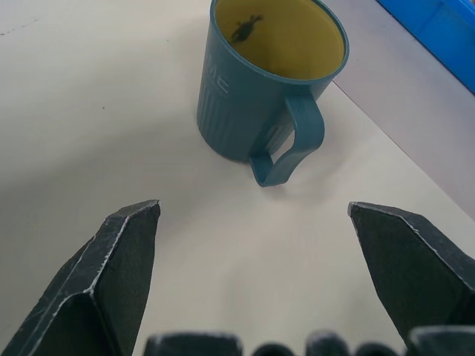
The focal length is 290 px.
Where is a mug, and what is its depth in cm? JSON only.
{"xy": [274, 53], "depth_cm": 19.8}
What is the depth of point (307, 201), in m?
0.222
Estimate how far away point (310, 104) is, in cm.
15.3
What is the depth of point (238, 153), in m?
0.208
